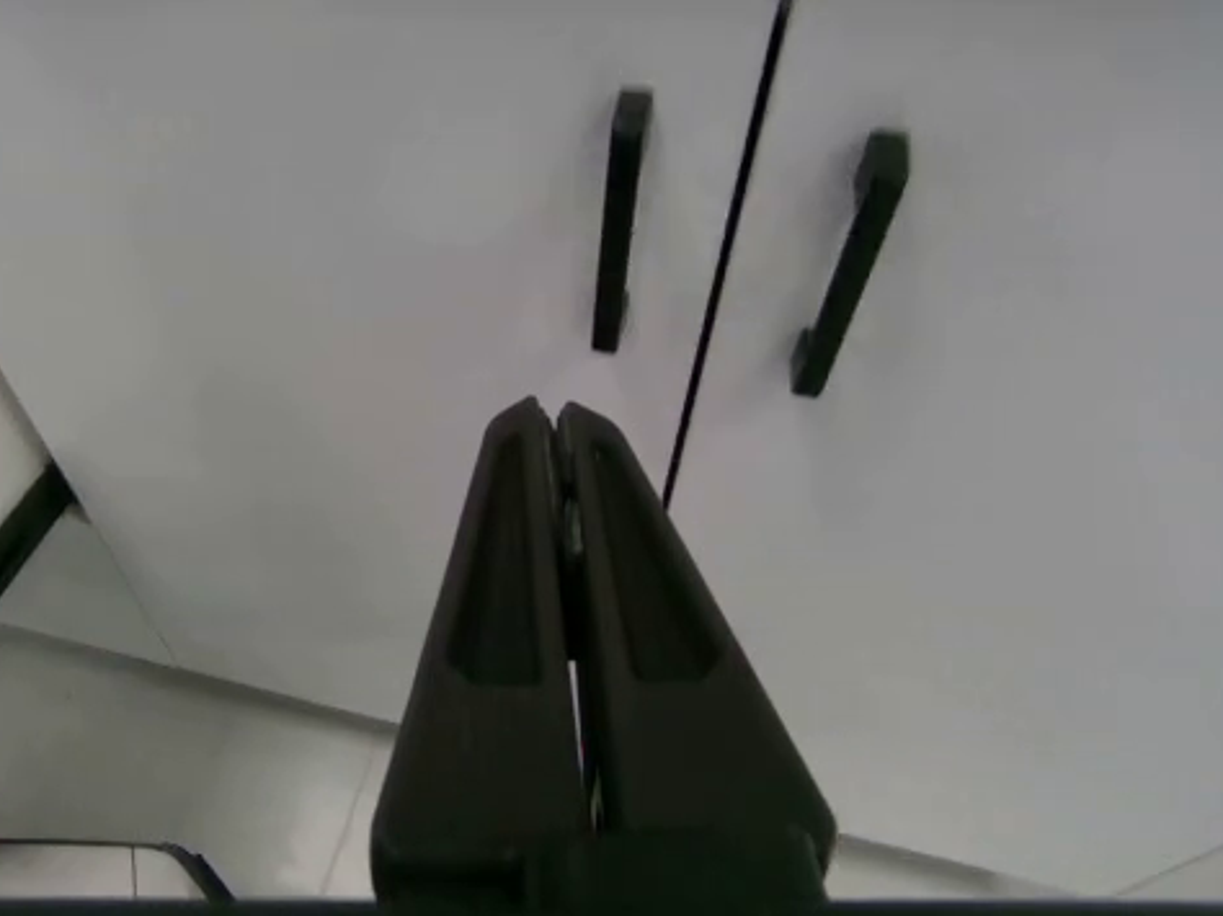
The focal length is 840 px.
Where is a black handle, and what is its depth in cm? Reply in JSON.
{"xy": [886, 163], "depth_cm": 26.1}
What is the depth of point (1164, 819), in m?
0.564
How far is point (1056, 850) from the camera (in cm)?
63.9
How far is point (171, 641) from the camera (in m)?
0.758
